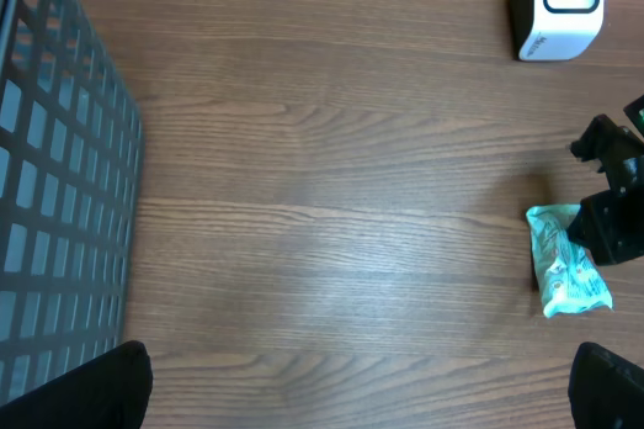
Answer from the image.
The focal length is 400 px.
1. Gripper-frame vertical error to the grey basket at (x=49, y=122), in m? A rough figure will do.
Move the gripper 0.02 metres up.
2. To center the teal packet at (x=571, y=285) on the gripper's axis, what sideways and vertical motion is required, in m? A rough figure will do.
It's 0.23 metres to the right and 0.17 metres down.
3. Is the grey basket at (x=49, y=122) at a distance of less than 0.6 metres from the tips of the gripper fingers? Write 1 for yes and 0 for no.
1
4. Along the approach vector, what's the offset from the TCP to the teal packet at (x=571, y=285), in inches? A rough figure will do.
11 inches ahead.
